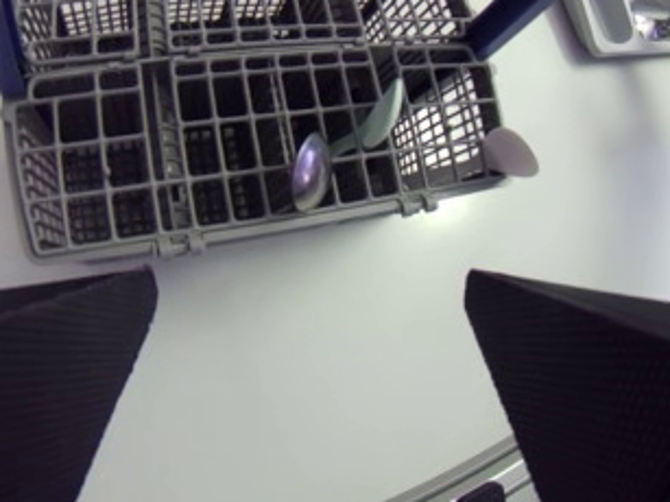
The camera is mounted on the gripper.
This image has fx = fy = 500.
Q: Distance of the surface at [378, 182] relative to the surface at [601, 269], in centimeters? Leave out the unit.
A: 30.1
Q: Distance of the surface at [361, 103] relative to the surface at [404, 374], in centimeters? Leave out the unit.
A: 20.2
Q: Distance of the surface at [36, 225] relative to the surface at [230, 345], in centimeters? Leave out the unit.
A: 15.9
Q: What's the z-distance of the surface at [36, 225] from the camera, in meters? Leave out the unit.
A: 0.160
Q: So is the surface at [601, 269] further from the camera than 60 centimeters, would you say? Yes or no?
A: no
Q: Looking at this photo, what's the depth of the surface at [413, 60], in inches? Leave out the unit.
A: 8.7
